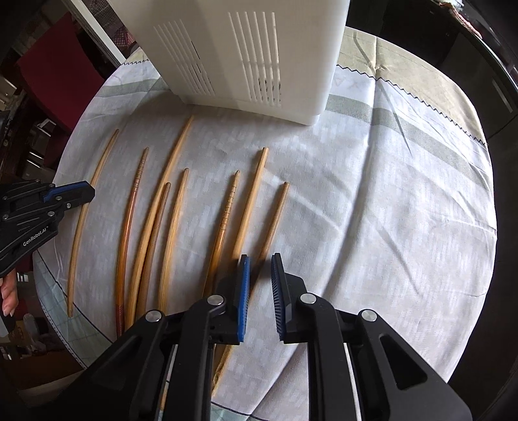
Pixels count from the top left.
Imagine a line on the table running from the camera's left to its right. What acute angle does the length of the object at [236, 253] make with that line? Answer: 75 deg.
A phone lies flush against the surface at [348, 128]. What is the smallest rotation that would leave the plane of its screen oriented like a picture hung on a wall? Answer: 90 deg.
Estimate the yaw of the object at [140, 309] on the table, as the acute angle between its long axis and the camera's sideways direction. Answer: 74 deg.
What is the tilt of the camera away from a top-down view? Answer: 13 deg.
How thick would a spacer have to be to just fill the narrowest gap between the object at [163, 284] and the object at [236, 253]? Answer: 0.04m.
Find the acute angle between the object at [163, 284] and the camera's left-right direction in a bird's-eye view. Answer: 79 deg.
